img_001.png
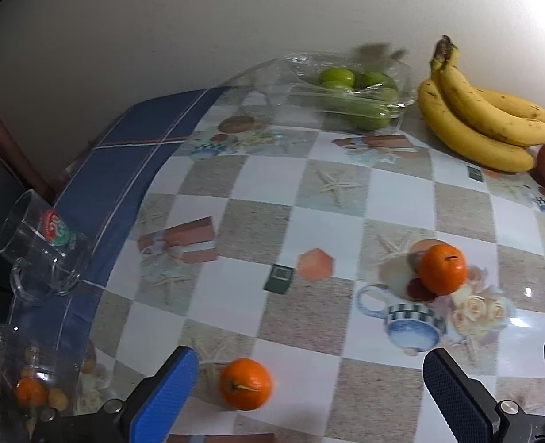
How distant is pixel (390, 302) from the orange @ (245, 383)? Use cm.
12.3

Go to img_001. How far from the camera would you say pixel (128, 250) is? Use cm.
27.1

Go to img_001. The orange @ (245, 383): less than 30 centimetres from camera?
yes

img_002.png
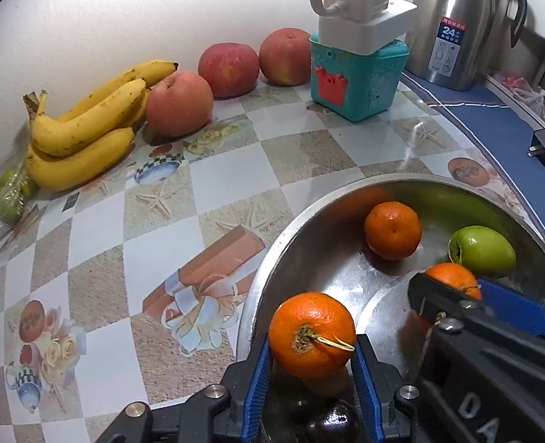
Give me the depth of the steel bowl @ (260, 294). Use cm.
13.0

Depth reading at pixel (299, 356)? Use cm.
8.9

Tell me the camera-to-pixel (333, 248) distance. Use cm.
16.4

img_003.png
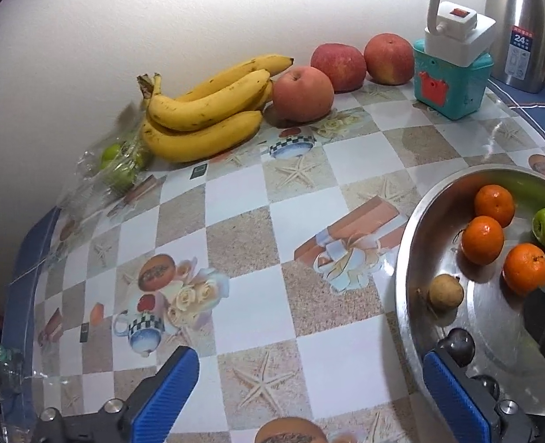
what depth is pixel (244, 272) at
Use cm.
22.4

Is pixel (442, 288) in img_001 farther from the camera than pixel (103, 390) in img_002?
yes

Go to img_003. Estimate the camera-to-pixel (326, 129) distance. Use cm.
29.5

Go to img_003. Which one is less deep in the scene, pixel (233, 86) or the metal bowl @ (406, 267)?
metal bowl @ (406, 267)

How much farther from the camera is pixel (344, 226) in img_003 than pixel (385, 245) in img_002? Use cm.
6.7

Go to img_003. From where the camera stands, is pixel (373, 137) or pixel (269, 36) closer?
pixel (373, 137)

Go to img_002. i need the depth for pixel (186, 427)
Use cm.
5.3

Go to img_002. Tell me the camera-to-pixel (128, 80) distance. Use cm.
25.3

